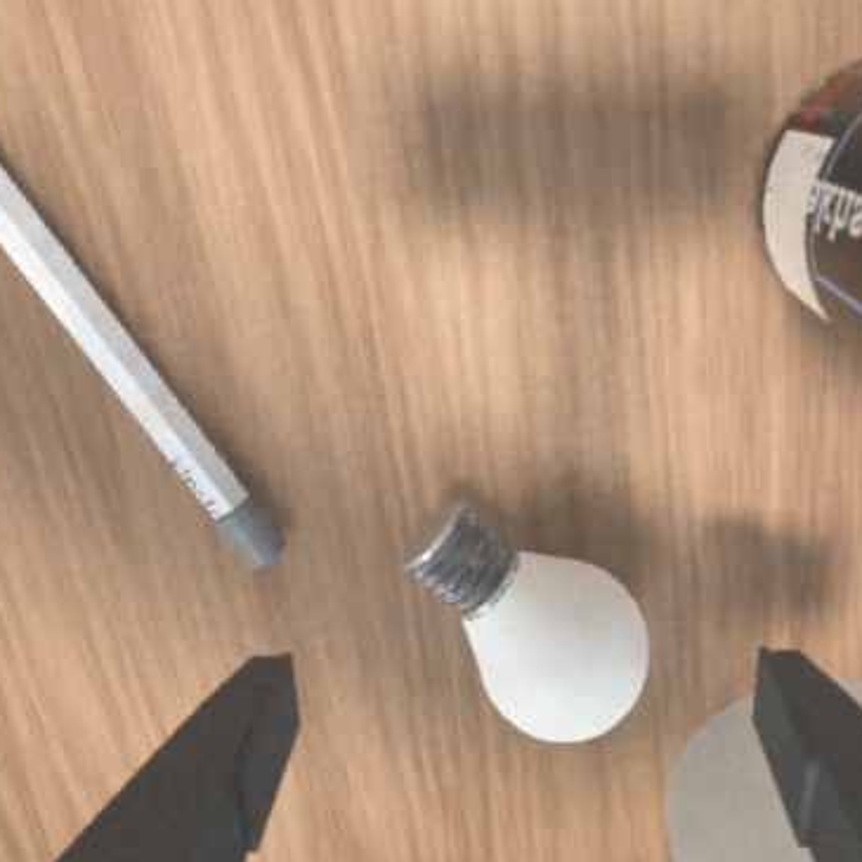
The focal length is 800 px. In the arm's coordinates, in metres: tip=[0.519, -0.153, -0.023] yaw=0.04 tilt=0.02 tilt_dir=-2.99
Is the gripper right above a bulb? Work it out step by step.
Bulb: pixel (537, 627)
Spot straight below the gripper: (529, 508)
Offset right in the picture: about 0.002 m
Offset up in the picture: about -0.008 m
Picture right, in the arm's axes = (cos(yaw), sin(yaw)) = (cos(0.04), sin(0.04)) = (0.999, 0.040)
Picture up, in the arm's axes = (-sin(yaw), cos(yaw)) = (-0.040, 0.999)
Move = offset right * picture right + offset up * picture up = 0.002 * (0.999, 0.040) + (-0.008) * (-0.040, 0.999) = (0.002, -0.008) m
Goal = tip + move = (0.519, -0.153) + (0.002, -0.008) = (0.521, -0.161) m
Distance to move = sqrt(0.002^2 + (-0.008)^2) = 0.008 m
Lined up (within 0.02 m)? 0.008 < 0.02, so yes
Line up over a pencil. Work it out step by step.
Pencil: pixel (46, 263)
Spot straight below the gripper: (529, 508)
Offset right in the picture: about -0.092 m
Offset up in the picture: about 0.058 m
Picture right, in the arm's axes = (cos(yaw), sin(yaw)) = (cos(0.04), sin(0.04)) = (0.999, 0.040)
Picture up, in the arm's axes = (-sin(yaw), cos(yaw)) = (-0.040, 0.999)
Move = offset right * picture right + offset up * picture up = -0.092 * (0.999, 0.040) + 0.058 * (-0.040, 0.999) = (-0.094, 0.054) m
Goal = tip + move = (0.519, -0.153) + (-0.094, 0.054) = (0.425, -0.099) m
Distance to move = sqrt((-0.094)^2 + 0.054^2) = 0.108 m
Lined up already (within 0.02 m)? 0.108 >= 0.02, so no
